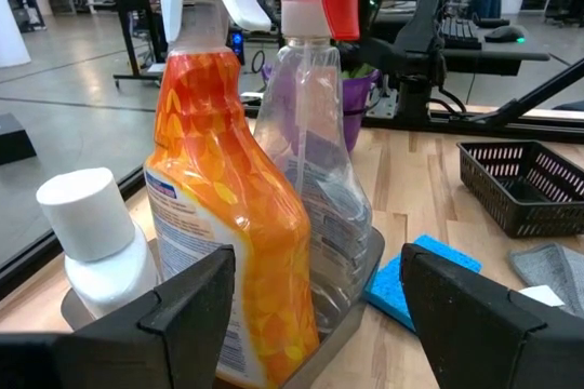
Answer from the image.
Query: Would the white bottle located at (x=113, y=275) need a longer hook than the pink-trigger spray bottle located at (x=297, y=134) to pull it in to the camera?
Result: no
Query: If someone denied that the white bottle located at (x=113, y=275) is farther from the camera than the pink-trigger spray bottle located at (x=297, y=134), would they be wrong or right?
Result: right
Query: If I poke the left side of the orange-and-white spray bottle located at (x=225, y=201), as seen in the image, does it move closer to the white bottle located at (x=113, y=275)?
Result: no
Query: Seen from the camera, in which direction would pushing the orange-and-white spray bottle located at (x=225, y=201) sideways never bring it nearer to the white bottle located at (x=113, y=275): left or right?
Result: right
